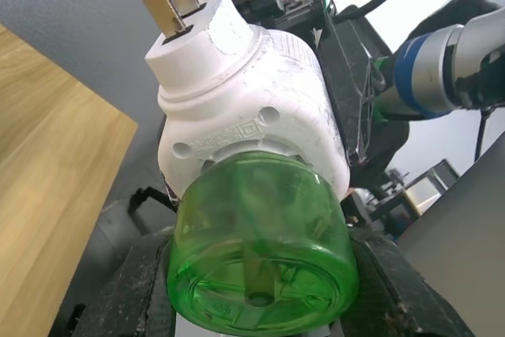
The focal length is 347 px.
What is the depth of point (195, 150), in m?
0.094
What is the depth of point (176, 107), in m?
0.088
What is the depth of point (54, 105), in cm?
44.1
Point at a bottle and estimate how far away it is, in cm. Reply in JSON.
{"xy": [260, 249], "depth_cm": 6.7}
